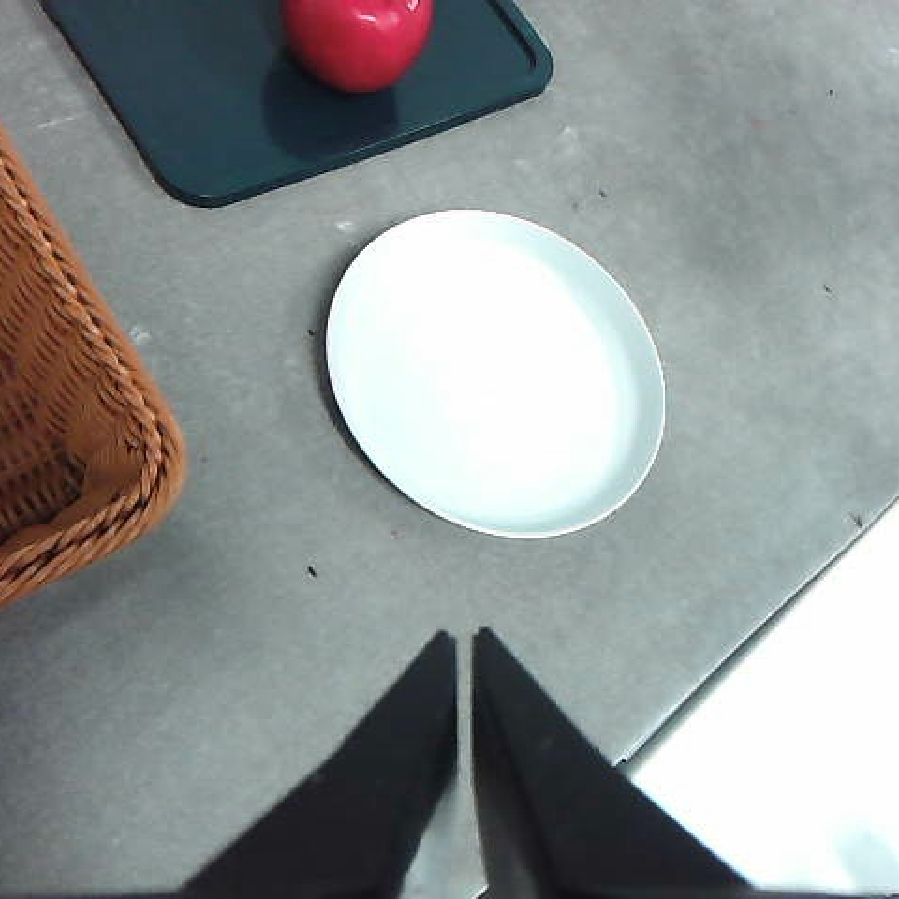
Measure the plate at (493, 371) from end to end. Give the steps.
Physical size ~ 19.0 cm
Edge pixels: (366, 245), (623, 502)
Size in pixels = sqrt((623 - 366)**2 + (502 - 245)**2) = 363 px
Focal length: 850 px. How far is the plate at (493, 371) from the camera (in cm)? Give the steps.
Depth = focal length * physical size / size in pixels = 850 * 19.0 / 363 = 44.5 cm
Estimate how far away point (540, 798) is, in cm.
7.8
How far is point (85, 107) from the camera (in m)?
0.436
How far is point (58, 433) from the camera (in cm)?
35.9
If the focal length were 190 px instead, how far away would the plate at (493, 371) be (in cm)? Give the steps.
Depth = focal length * physical size / size in pixels = 190 * 19.0 / 363 = 9.9 cm
